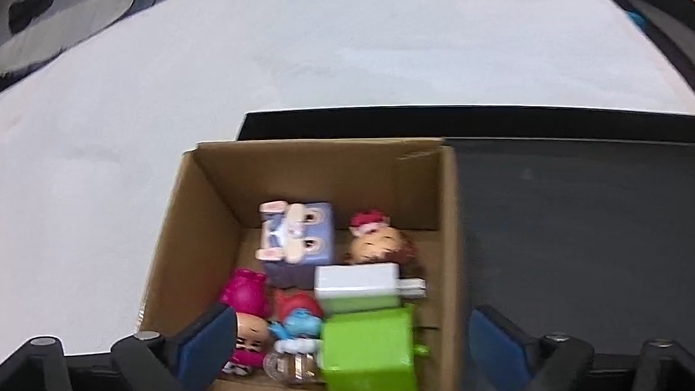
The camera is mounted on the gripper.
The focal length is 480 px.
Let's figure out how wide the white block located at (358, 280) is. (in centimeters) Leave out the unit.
2.6
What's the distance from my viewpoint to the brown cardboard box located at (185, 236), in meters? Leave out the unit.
0.262
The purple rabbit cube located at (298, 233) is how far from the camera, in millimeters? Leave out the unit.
288
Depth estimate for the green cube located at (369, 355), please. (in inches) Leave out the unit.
9.5
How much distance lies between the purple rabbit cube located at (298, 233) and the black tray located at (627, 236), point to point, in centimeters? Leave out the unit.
22.7
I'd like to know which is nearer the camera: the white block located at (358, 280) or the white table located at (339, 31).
white block
